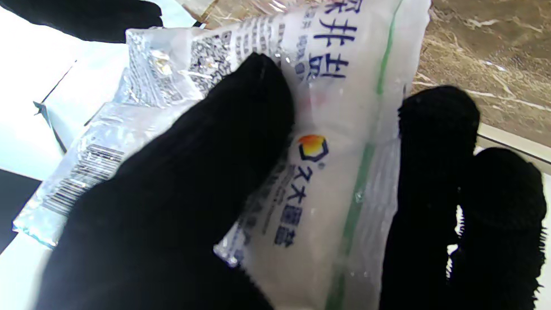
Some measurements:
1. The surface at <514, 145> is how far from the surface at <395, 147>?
17.9 in
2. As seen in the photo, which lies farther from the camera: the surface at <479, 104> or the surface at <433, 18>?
the surface at <479, 104>
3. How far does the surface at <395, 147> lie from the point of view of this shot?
3.6 in
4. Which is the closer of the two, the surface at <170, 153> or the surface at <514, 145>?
the surface at <170, 153>
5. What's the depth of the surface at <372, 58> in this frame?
3.7 in
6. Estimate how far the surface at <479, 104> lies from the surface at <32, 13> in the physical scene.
19.1 in
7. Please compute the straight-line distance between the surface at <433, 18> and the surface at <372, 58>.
10.8 in
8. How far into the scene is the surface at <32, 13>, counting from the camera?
10.4 in
